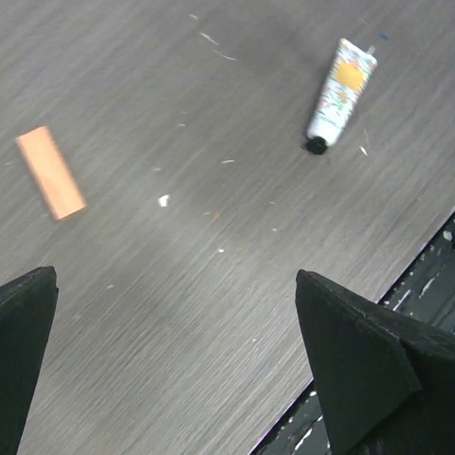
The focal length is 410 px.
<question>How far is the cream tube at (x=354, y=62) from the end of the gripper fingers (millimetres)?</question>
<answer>318</answer>
